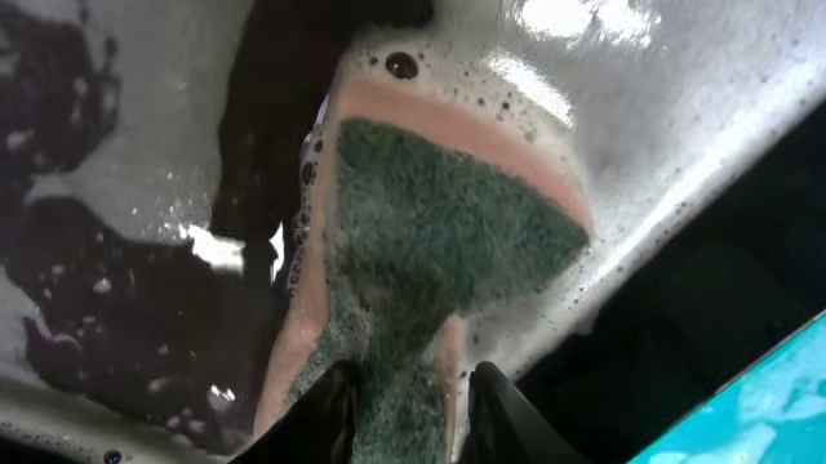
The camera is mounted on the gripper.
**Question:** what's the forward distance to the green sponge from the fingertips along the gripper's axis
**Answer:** 1.8 cm

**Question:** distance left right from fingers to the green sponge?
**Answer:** Right by 0.9 cm

